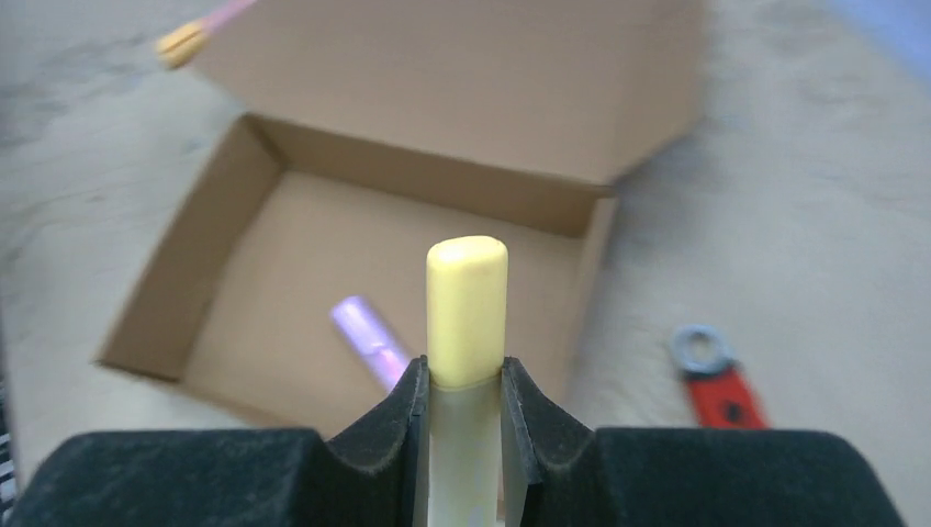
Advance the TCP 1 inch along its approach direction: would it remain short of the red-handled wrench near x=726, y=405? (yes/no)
Yes
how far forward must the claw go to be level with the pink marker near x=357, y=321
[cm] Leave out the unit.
10.6
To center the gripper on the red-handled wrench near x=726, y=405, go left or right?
right
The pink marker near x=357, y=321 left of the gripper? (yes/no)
Yes
